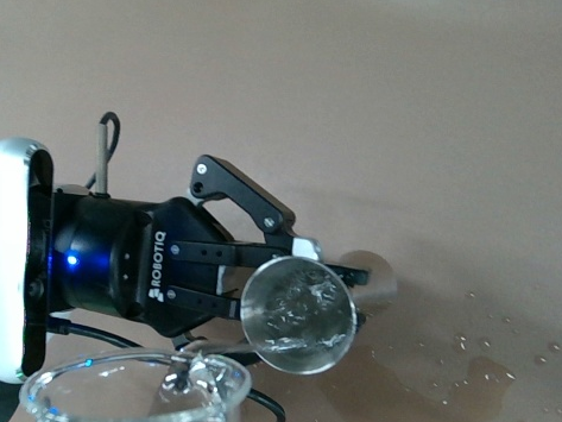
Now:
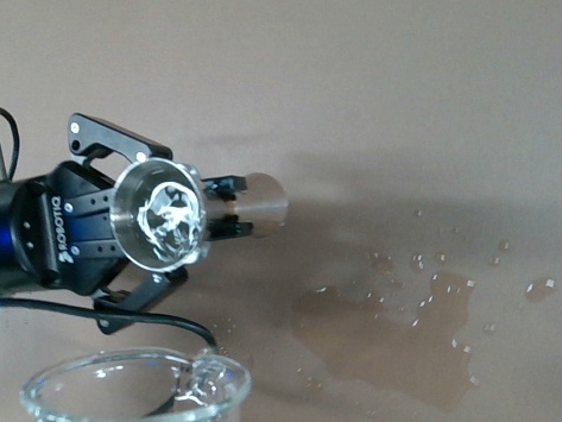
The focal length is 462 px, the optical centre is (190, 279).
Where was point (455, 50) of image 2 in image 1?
[542, 145]
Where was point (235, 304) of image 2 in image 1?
hidden
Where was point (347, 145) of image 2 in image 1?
[413, 213]
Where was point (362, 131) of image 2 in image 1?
[431, 203]
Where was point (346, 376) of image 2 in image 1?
out of view
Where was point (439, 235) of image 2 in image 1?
[487, 321]
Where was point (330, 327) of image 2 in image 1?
[358, 386]
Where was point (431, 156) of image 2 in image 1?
[496, 242]
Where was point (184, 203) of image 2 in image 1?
moved
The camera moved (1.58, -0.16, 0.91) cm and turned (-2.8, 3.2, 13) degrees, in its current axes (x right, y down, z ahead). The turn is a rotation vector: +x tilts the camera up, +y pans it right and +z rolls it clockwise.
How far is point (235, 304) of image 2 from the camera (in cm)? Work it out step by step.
Same point in image 1: hidden, so can't triangulate
Depth ≈ 45.1 cm
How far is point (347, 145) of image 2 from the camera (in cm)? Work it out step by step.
Same point in image 1: (413, 213)
Lens distortion: small
With the camera's turn undone = (413, 213) rotated by (2.8, -3.2, -13) degrees = (362, 147)
Parallax in x = 362 − 347 = 15 px
Pixels from centre = 362 − 190 = 172 px
Depth = (focal length × move right − pixels from centre × move ahead) / parallax = (462 × 1.58 − 172 × 0.91) / 15 = (729.96 − 156.52) / 15 = 573.44 / 15 = 38.2 cm
